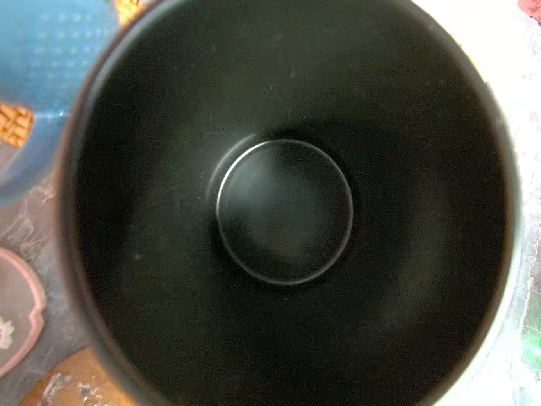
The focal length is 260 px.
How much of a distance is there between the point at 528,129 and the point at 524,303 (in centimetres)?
13.1

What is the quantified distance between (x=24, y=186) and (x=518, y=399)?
12.00 inches

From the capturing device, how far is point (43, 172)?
0.11m

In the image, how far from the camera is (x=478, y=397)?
170mm

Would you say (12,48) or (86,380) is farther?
(86,380)

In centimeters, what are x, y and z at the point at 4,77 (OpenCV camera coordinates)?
(-8.5, -3.8, 9.2)

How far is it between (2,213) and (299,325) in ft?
0.54

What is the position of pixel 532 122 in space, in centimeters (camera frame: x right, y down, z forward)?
(22.3, -6.3, 20.1)

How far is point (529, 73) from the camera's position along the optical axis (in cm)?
20.7

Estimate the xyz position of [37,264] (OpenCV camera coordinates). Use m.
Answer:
(-0.121, 0.030, 0.152)

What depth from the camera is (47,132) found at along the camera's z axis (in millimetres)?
123

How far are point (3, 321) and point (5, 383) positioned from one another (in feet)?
0.09

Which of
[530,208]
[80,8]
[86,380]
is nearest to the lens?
[80,8]

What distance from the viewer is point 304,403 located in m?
0.06

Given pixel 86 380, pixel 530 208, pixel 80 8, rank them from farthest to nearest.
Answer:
pixel 530 208 → pixel 86 380 → pixel 80 8

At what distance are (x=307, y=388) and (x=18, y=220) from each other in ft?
0.56

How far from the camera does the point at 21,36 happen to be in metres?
0.08

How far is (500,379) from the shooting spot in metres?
0.17

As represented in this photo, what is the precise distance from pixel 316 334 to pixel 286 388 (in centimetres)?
2.2

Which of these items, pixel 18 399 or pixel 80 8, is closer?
pixel 80 8

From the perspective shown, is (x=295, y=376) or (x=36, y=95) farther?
(x=36, y=95)

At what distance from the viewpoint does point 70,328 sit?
0.15 m

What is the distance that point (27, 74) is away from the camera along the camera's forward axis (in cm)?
9.6
